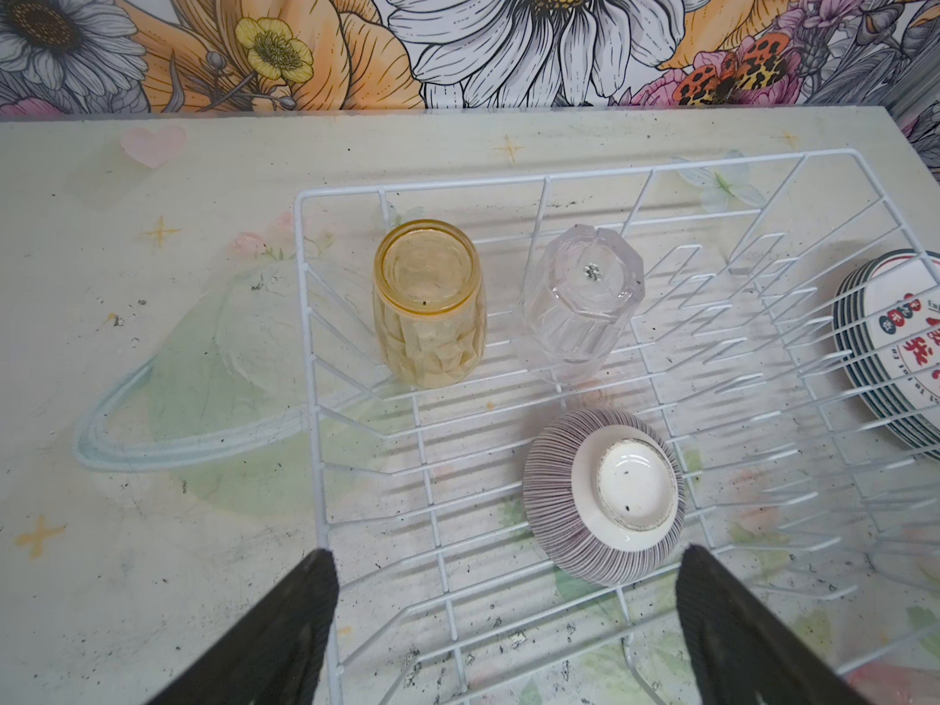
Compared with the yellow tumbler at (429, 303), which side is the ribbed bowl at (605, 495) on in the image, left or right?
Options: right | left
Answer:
right
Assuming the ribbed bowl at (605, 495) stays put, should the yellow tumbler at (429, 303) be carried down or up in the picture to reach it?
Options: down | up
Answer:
down
